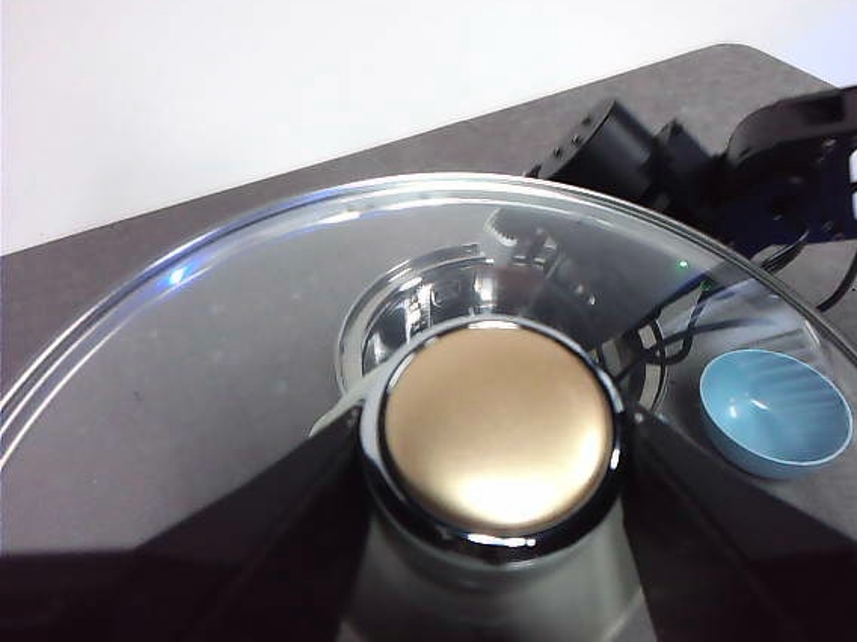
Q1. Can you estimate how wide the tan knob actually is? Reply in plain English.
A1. For the tan knob, the width is 3.5 cm.

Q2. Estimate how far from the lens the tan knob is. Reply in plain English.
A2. The camera is separated from the tan knob by 10.6 cm.

